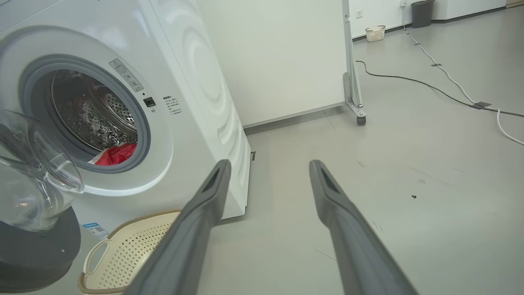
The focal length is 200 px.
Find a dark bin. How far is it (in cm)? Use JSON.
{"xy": [424, 19], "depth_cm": 228.9}
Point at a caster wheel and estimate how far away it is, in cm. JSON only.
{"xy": [361, 120], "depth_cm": 101.3}
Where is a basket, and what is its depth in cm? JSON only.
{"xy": [132, 242], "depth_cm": 67.6}
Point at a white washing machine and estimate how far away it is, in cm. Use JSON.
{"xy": [111, 73], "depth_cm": 46.3}
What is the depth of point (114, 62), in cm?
45.0
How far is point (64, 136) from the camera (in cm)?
58.9
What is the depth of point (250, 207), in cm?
78.1
